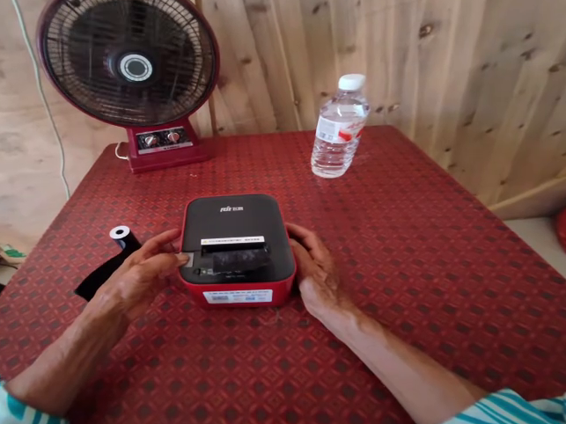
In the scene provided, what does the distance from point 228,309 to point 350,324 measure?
0.136 metres

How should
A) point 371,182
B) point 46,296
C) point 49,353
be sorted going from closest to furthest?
point 49,353, point 46,296, point 371,182

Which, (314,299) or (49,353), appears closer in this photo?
(49,353)

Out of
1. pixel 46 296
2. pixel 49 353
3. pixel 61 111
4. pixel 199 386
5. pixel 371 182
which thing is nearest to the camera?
pixel 49 353

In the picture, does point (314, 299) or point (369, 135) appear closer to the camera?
point (314, 299)

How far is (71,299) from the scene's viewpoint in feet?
1.104

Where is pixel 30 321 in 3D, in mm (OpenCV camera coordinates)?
(-320, 189, 310)

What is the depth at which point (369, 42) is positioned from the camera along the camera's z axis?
70.5 centimetres

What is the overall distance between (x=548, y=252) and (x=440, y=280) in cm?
147.5

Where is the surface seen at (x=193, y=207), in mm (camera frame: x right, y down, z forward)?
(-118, -7, 354)

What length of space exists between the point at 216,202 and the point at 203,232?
0.206 feet

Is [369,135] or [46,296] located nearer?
[46,296]

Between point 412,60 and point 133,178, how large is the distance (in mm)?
791

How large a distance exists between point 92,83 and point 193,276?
0.463 meters

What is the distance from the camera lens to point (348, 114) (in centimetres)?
44.5

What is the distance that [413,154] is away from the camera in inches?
25.28

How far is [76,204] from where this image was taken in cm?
47.3

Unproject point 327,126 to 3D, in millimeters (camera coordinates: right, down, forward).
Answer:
(65, -181, 466)

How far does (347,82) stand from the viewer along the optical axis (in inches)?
16.41

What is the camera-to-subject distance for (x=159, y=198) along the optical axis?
49.6 centimetres

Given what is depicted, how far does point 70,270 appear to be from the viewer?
370 mm

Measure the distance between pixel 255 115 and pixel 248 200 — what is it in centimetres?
53.1

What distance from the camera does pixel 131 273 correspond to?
0.250m
